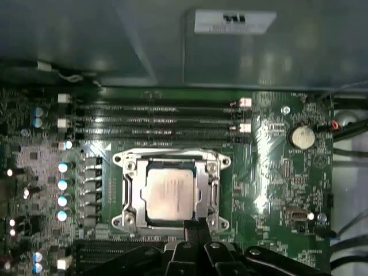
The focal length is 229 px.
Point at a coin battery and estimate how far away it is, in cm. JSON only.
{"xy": [302, 137], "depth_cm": 19.5}
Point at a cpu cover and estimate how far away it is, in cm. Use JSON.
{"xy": [209, 187], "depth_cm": 19.4}
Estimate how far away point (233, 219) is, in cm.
20.1
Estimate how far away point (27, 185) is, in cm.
19.8
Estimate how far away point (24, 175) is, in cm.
19.8
